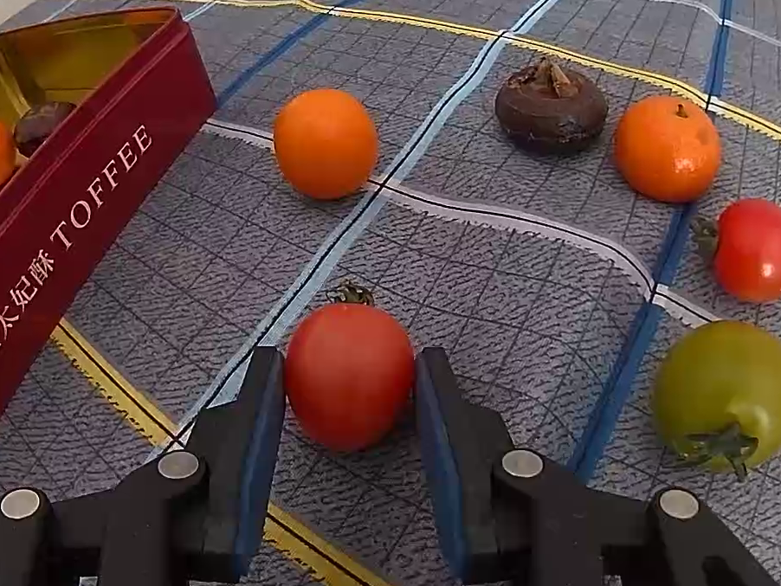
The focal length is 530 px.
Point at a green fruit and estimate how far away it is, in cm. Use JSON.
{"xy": [729, 391], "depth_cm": 8.6}
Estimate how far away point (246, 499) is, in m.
0.08
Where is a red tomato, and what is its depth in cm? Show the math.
Position in the image: (349, 360)
Edges: (349, 303), (349, 451)
Span in the image = 451 - 303 = 148 px
Physical span ≈ 3.4 cm
Depth = focal length × physical span / span in the image = 530 × 3.4 / 148 = 12.2 cm
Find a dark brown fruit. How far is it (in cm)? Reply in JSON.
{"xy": [551, 106], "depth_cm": 17.1}
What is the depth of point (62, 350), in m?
0.16
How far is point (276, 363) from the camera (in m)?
0.11
